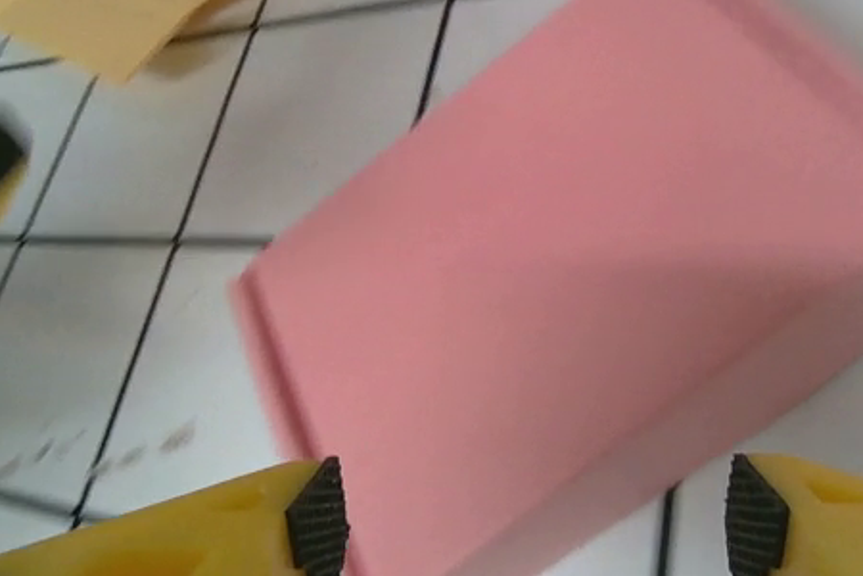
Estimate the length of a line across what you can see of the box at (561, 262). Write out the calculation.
Actual size ~ 10.7 cm
Endpoints: (443, 103), (706, 459)
Size in pixels = sqrt((706 - 443)**2 + (459 - 103)**2) = 443 px
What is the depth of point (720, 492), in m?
0.175
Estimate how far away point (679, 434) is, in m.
0.158
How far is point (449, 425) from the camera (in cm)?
16.5
